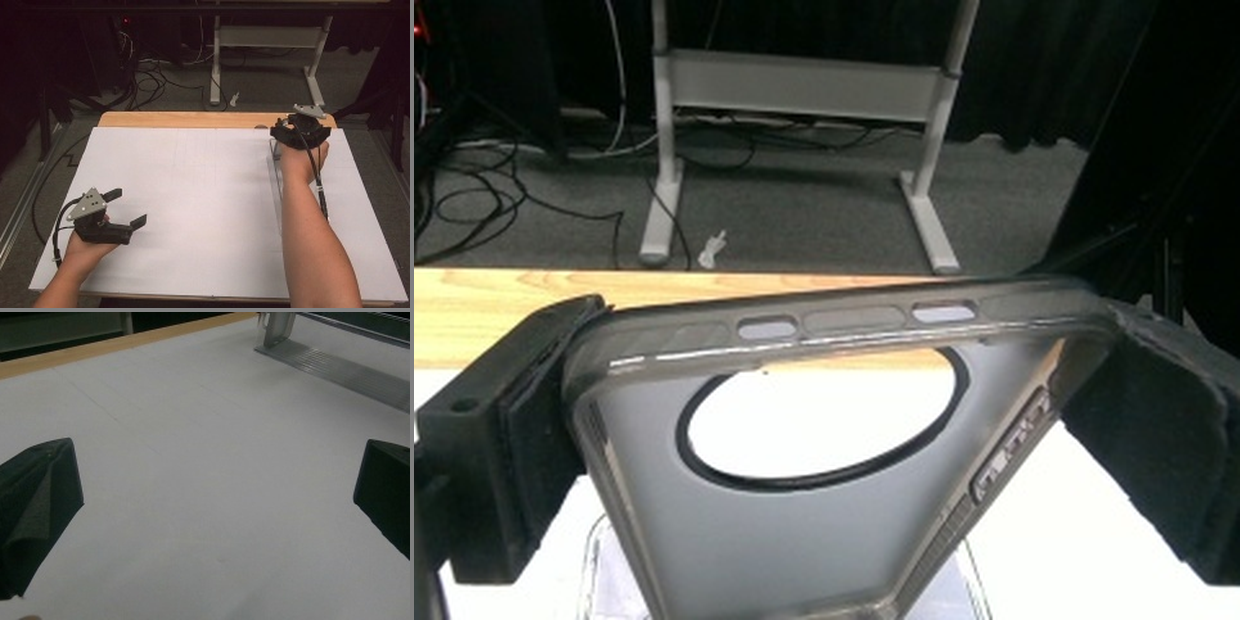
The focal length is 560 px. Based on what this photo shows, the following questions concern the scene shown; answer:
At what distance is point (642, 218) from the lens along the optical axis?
1562mm

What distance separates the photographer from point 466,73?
1592 millimetres

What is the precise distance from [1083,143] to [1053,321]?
235.9 centimetres

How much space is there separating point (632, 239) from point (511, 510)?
1519 millimetres

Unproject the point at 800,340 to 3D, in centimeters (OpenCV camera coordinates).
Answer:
(-0.4, 0.4, 7.1)

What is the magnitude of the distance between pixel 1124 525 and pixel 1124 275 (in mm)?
1134

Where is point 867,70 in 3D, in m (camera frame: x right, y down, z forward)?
(0.106, -0.646, 1.525)

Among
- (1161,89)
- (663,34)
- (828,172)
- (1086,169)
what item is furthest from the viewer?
(828,172)

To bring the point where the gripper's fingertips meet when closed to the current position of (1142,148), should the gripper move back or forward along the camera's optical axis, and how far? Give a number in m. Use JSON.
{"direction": "forward", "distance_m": 1.010}

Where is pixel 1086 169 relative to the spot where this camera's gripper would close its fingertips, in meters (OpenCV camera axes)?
(0.521, -0.291, 1.055)

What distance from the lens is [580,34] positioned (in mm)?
1606

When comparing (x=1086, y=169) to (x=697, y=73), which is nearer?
(x=1086, y=169)

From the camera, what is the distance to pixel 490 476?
0.208 feet

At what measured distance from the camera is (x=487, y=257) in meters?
1.361

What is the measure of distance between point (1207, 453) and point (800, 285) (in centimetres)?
30.4

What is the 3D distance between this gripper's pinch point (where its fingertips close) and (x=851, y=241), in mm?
1513

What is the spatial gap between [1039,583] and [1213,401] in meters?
0.186

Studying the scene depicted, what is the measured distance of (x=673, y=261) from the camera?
143.7cm

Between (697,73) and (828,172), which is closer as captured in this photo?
(697,73)

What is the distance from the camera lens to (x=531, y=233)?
57.02 inches

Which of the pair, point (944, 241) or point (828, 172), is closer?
point (944, 241)

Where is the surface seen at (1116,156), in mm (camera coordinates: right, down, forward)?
(569, -302, 1139)

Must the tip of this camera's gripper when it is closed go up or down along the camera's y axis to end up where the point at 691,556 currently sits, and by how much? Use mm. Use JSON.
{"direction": "down", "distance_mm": 46}

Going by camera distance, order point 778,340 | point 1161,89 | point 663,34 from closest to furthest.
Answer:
point 778,340 < point 1161,89 < point 663,34

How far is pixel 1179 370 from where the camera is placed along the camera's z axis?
0.077 metres

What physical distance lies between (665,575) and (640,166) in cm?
179.5

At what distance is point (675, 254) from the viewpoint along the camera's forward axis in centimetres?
146.1
